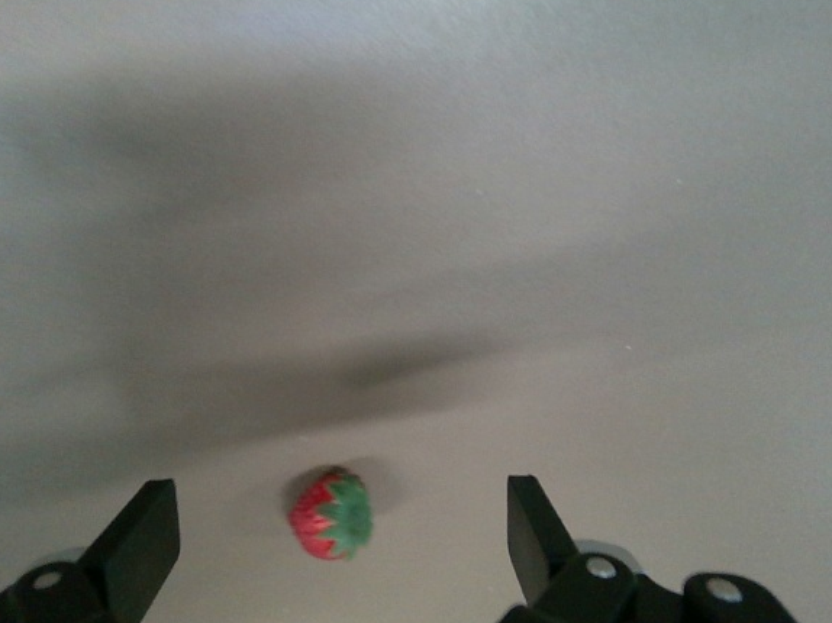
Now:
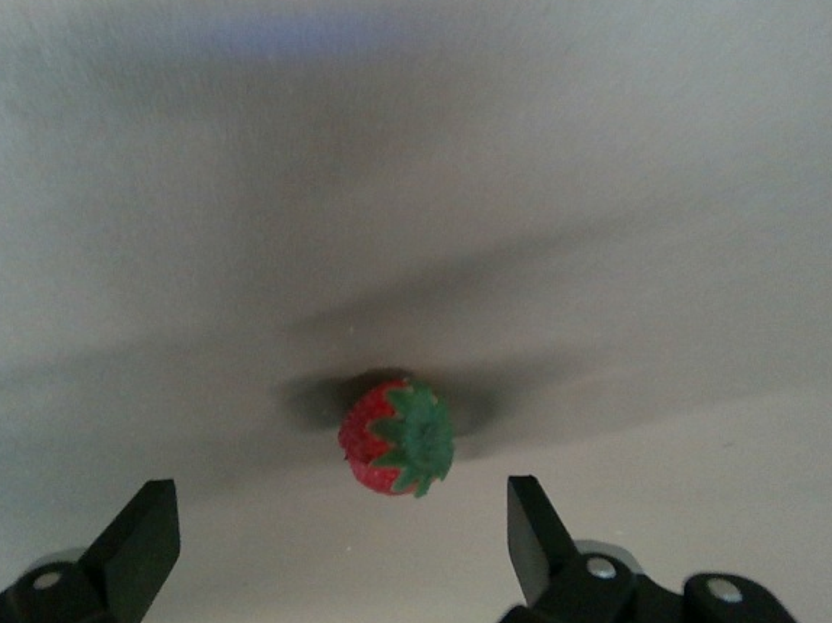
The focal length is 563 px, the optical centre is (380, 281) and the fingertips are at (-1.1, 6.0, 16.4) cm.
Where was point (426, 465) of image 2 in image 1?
[354, 537]
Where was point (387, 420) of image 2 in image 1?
[326, 504]
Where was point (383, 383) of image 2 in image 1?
[324, 476]
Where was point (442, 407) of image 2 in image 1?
[365, 495]
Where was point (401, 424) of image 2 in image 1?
[336, 507]
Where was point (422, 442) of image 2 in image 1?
[351, 520]
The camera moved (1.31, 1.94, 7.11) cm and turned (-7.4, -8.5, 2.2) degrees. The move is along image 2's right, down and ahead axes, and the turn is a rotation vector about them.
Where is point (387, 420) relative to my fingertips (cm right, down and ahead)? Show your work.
Match in image 1: (326, 504)
Lens distortion: small
Corrected for the turn = (326, 504) rotated by (7.4, 8.5, -2.2) degrees = (417, 423)
Disparity in x = 417 - 387 = 30 px
Pixels from centre = 417 - 380 = 37 px
Depth = (focal length · move right - pixels from centre · move ahead) / disparity = (563 · 1.31 - 37 · 7.11) / 30 = (737.53 - 263.07) / 30 = 474.46 / 30 = 15.8 cm
Right of the camera = (x - centre x) · depth / focal length = (387 - 380) · 15.8 / 563 = 0.2 cm
Down from the camera = (y - centre y) · depth / focal length = (420 - 281) · 15.8 / 563 = 3.9 cm
Offset = (right, down, depth) - fingertips = (0.2, 3.9, 15.8) - (-1.1, 6.0, 16.4) = (1.3, -2.1, -0.6) cm
Between the fingers? no
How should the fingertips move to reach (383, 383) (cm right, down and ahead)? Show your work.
Match in image 1: (324, 476)
Lens distortion: small
Corrected for the turn = (324, 476) rotated by (7.4, 8.5, -2.2) degrees = (414, 397)
Disparity in x = 414 - 383 = 31 px
Pixels from centre = 414 - 380 = 34 px
Depth = (focal length · move right - pixels from centre · move ahead) / disparity = (563 · 1.31 - 34 · 7.11) / 31 = (737.53 - 241.74) / 31 = 495.79 / 31 = 16.0 cm
Right of the camera = (x - centre x) · depth / focal length = (383 - 380) · 16.0 / 563 = 0.1 cm
Down from the camera = (y - centre y) · depth / focal length = (383 - 281) · 16.0 / 563 = 2.9 cm
Offset = (right, down, depth) - fingertips = (0.1, 2.9, 16.0) - (-1.1, 6.0, 16.4) = (1.2, -3.1, -0.4) cm
Between the fingers? no
